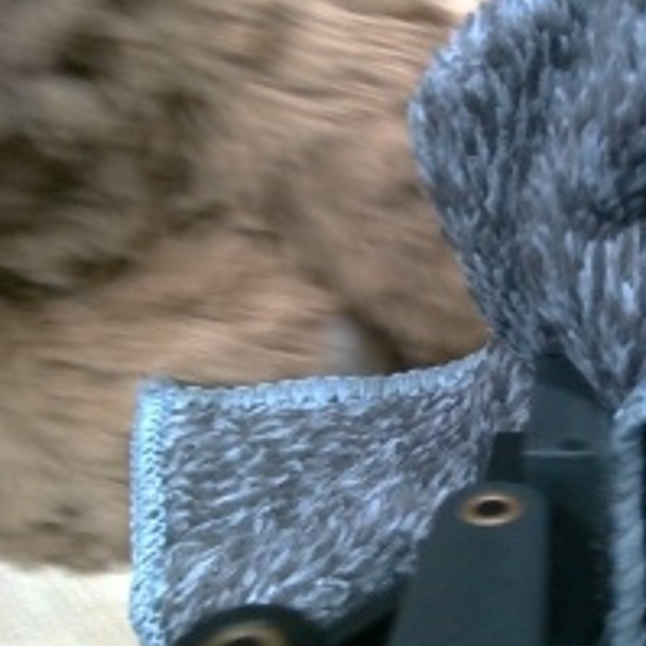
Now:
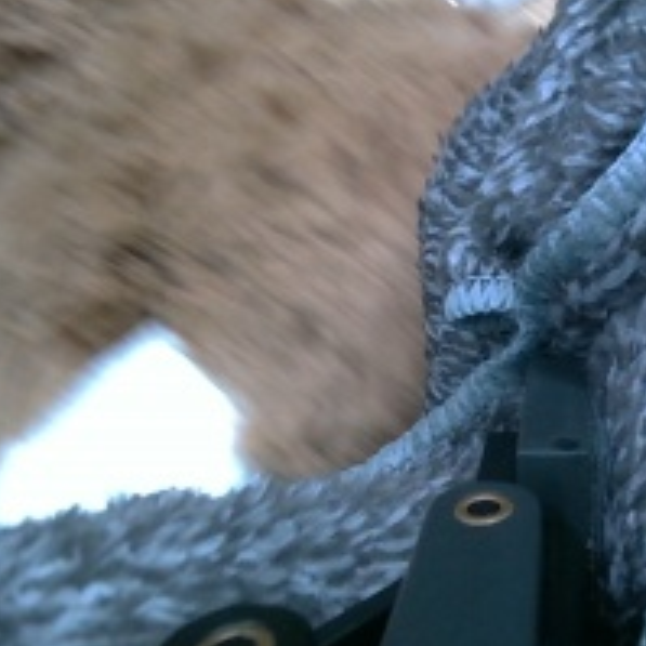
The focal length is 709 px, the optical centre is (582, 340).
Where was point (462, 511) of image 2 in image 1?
on the gripper
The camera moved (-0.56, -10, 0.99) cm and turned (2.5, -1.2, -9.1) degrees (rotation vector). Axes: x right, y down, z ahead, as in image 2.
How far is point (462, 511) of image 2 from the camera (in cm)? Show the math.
In image 1: it moves with the camera, so can't triangulate
Depth: about 7.0 cm
